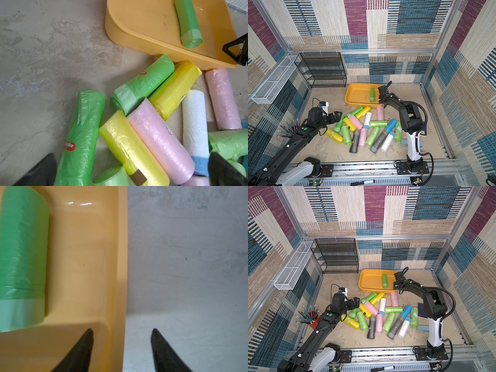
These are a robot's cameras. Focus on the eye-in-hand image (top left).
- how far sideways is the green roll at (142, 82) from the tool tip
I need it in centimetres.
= right: 1.5
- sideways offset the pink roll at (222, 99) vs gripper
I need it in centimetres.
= right: 20.3
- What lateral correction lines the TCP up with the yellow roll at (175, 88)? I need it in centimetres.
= right: 7.9
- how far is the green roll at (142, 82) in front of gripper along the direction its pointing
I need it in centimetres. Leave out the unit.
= 16.9
